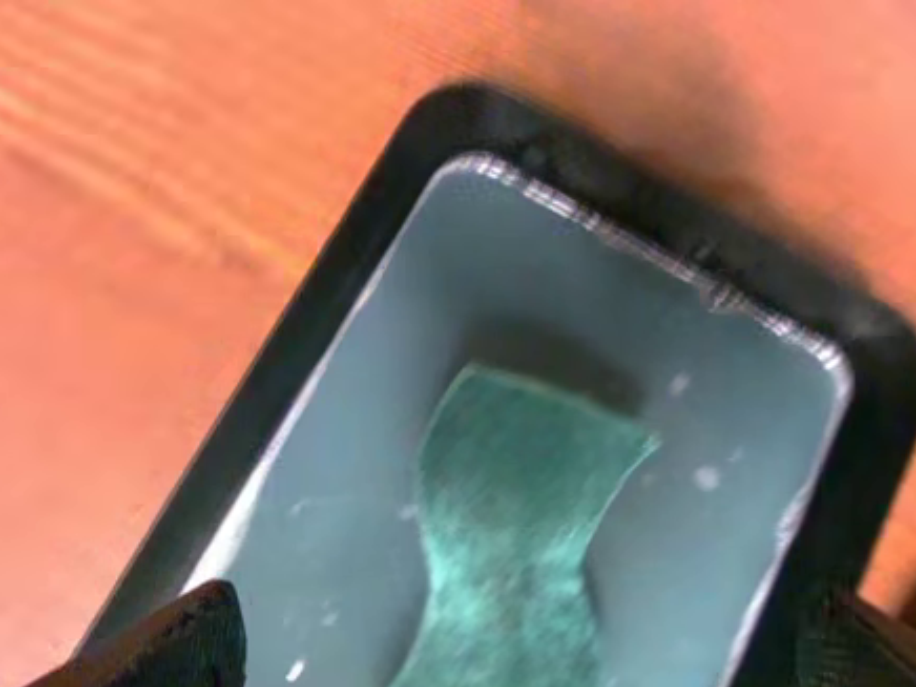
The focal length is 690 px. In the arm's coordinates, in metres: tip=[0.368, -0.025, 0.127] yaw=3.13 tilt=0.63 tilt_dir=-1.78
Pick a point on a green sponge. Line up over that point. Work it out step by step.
Green sponge: pixel (509, 555)
Going straight down, the gripper lands at: (468, 552)
Gap right in the picture: about 0.012 m
Gap up in the picture: about 0.000 m
Picture right, in the arm's axes = (cos(yaw), sin(yaw)) = (cos(3.13), sin(3.13)) = (-1.000, 0.012)
Picture up, in the arm's axes = (-sin(yaw), cos(yaw)) = (-0.012, -1.000)
Move = gap right * picture right + gap up * picture up = 0.012 * (-1.000, 0.012) + 0.000 * (-0.012, -1.000) = (-0.012, 0.000) m
Goal = tip + move = (0.368, -0.025) + (-0.012, 0.000) = (0.356, -0.025) m
Length of the move = sqrt((-0.012)^2 + 0.000^2) = 0.012 m
Lined up before moving (within 0.02 m)? 0.012 < 0.02, so yes
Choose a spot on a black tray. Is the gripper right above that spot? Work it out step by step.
Black tray: pixel (398, 215)
Going straight down, the gripper lands at: (468, 552)
Gap right in the picture: about -0.025 m
Gap up in the picture: about 0.111 m
Picture right, in the arm's axes = (cos(yaw), sin(yaw)) = (cos(3.13), sin(3.13)) = (-1.000, 0.012)
Picture up, in the arm's axes = (-sin(yaw), cos(yaw)) = (-0.012, -1.000)
Move = gap right * picture right + gap up * picture up = -0.025 * (-1.000, 0.012) + 0.111 * (-0.012, -1.000) = (0.024, -0.111) m
Goal = tip + move = (0.368, -0.025) + (0.024, -0.111) = (0.392, -0.136) m
Length of the move = sqrt(0.024^2 + (-0.111)^2) = 0.114 m
Lined up (within 0.02 m)? 0.114 >= 0.02, so no
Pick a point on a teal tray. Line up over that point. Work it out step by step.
Teal tray: pixel (375, 276)
Going straight down, the gripper lands at: (468, 552)
Gap right in the picture: about -0.032 m
Gap up in the picture: about 0.091 m
Picture right, in the arm's axes = (cos(yaw), sin(yaw)) = (cos(3.13), sin(3.13)) = (-1.000, 0.012)
Picture up, in the arm's axes = (-sin(yaw), cos(yaw)) = (-0.012, -1.000)
Move = gap right * picture right + gap up * picture up = -0.032 * (-1.000, 0.012) + 0.091 * (-0.012, -1.000) = (0.031, -0.091) m
Goal = tip + move = (0.368, -0.025) + (0.031, -0.091) = (0.399, -0.116) m
Length of the move = sqrt(0.031^2 + (-0.091)^2) = 0.096 m
Lined up before moving (within 0.02 m)? 0.096 >= 0.02, so no
